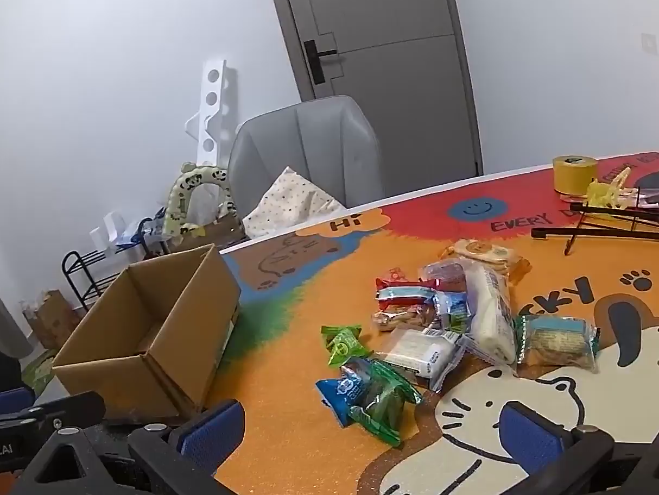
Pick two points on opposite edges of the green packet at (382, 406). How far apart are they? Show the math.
Actual span ≈ 5.1 cm
Endpoints: (370, 432), (399, 374)
Span in the image = √((399 − 370)² + (432 − 374)²) = 65 px
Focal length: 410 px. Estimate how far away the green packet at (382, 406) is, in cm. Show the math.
Depth = focal length × actual span ÷ span in the image = 410 × 5.1 ÷ 65 = 32.2 cm
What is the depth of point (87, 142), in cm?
169.3
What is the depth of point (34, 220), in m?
1.847
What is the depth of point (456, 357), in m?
0.346
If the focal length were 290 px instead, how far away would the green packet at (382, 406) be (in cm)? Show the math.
Depth = focal length × actual span ÷ span in the image = 290 × 5.1 ÷ 65 = 22.8 cm
